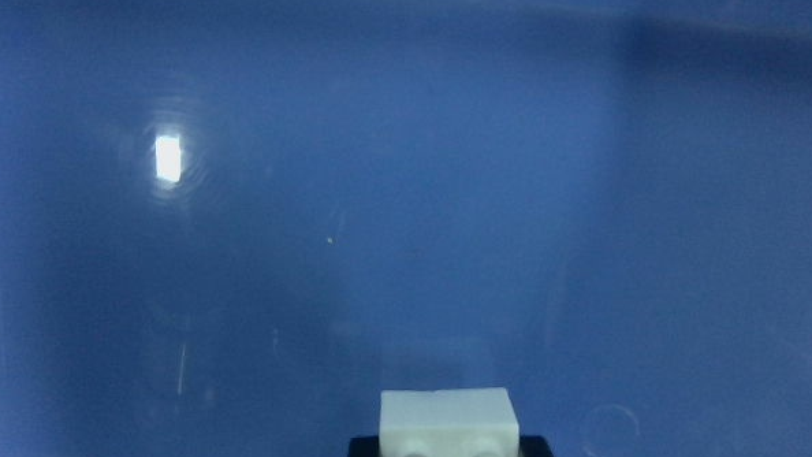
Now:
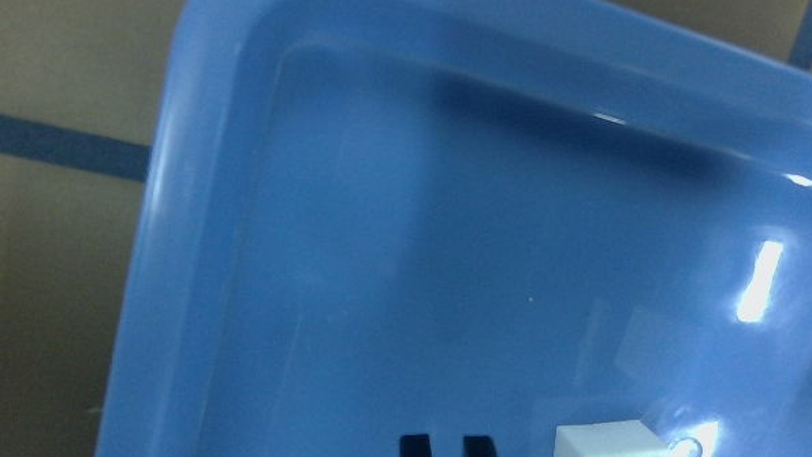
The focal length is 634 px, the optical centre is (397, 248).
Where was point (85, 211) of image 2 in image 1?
out of view
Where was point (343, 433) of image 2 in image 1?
[137, 418]
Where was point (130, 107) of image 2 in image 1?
out of view
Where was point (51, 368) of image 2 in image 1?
out of view
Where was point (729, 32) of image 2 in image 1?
out of view
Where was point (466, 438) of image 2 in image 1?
on the gripper
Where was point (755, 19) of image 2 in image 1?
out of view
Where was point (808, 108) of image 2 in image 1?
out of view
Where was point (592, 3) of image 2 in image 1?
out of view
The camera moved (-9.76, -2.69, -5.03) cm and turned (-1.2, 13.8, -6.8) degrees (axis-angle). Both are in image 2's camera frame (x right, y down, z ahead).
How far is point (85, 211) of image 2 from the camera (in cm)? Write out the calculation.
Same point in image 1: out of view, so can't triangulate
Depth ≈ 16.9 cm
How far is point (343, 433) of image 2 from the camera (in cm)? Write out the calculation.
Same point in image 1: (137, 418)
Lens distortion: small
With the camera's turn undone = (137, 418) rotated by (1.2, -13.8, 6.8) degrees = (-85, 382)
Disparity in x = -85 − 343 = -428 px
Pixels from centre = -85 − 397 = -482 px
Depth = (focal length × move right − pixels from centre × move ahead) / disparity = (634 × (-9.76) − (-482) × (-5.03)) / (-428) = (-6187.84 − 2424.46) / (-428) = -8612.3 / (-428) = 20.1 cm
